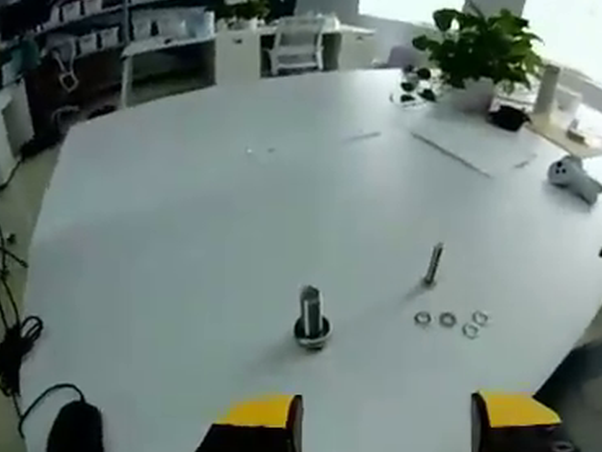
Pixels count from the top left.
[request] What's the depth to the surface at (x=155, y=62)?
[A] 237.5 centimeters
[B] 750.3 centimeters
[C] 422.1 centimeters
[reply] [C] 422.1 centimeters
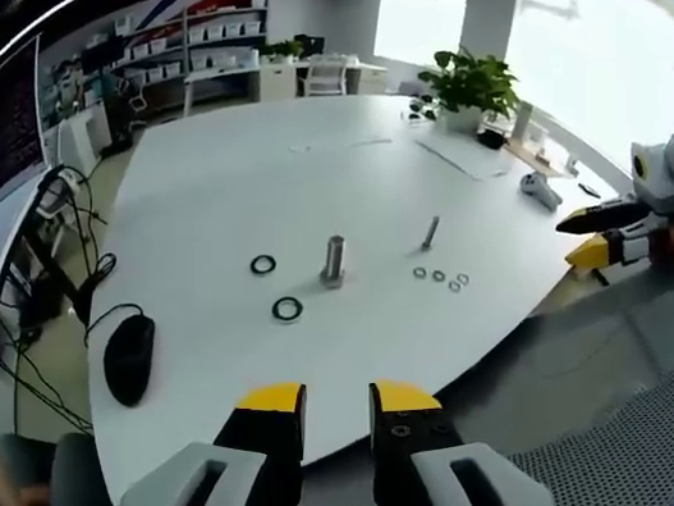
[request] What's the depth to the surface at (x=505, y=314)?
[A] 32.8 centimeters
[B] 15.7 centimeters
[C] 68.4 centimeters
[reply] [A] 32.8 centimeters
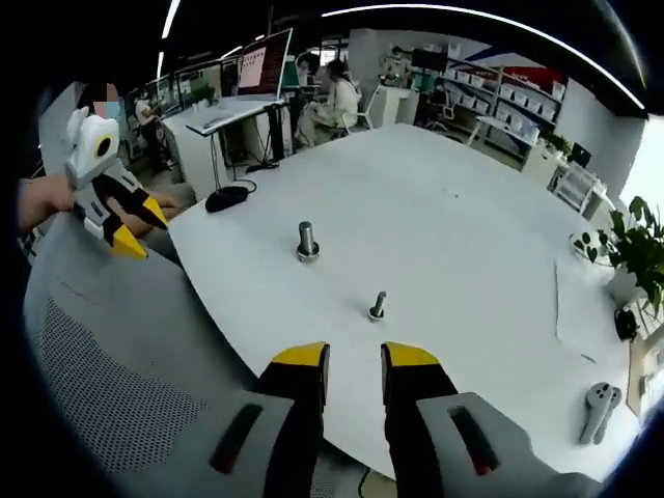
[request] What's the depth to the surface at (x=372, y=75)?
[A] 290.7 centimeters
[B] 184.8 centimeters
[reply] [A] 290.7 centimeters
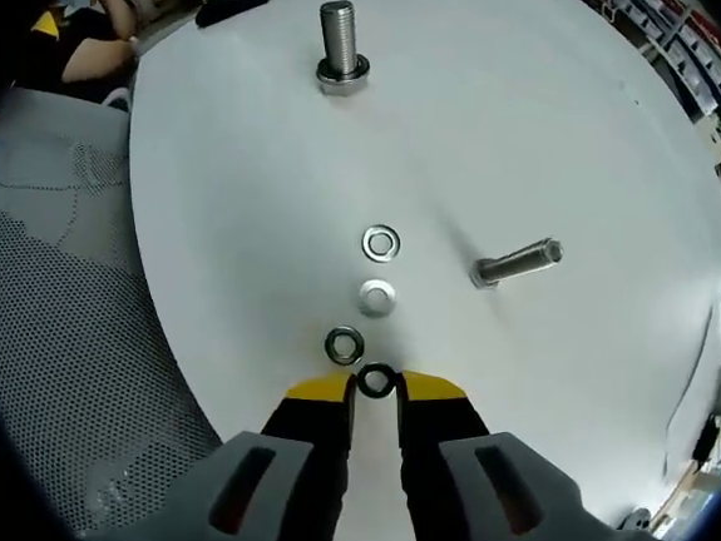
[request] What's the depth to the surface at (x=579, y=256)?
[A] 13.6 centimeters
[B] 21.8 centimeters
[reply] [A] 13.6 centimeters
